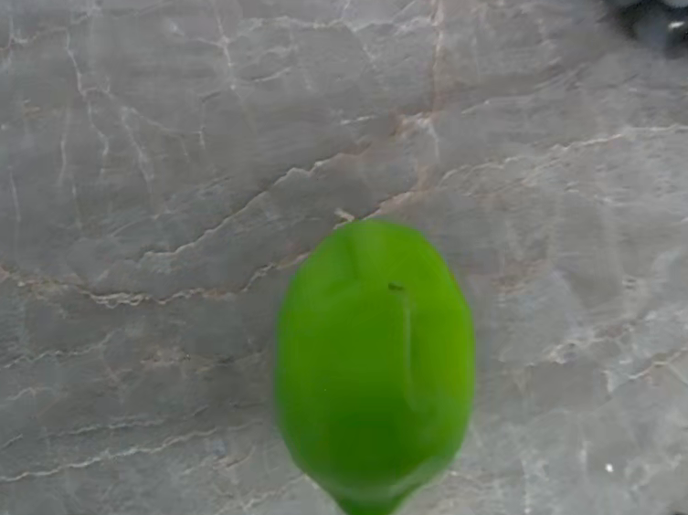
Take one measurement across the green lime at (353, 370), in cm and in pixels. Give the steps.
Physical span ≈ 4.8 cm
Edges: (273, 370), (474, 370)
Span in the image = 474 - 273 = 201 px
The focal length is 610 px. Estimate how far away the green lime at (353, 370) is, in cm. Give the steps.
Depth = focal length * physical span / span in the image = 610 * 4.8 / 201 = 14.6 cm
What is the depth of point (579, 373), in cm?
19.0
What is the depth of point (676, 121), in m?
0.218
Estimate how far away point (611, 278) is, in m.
0.199
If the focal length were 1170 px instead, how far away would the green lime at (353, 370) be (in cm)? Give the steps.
Depth = focal length * physical span / span in the image = 1170 * 4.8 / 201 = 27.9 cm
